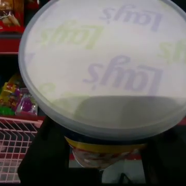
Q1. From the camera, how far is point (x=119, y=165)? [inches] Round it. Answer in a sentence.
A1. It's roughly 44 inches from the lens.

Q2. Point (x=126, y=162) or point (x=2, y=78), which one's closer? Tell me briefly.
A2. Going with point (x=2, y=78).

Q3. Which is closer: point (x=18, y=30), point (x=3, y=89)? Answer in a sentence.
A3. Point (x=18, y=30) sits closer.

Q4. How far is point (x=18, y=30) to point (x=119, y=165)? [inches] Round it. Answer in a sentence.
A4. It's about 39 inches.

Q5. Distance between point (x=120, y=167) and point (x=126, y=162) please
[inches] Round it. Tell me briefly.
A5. 2 inches

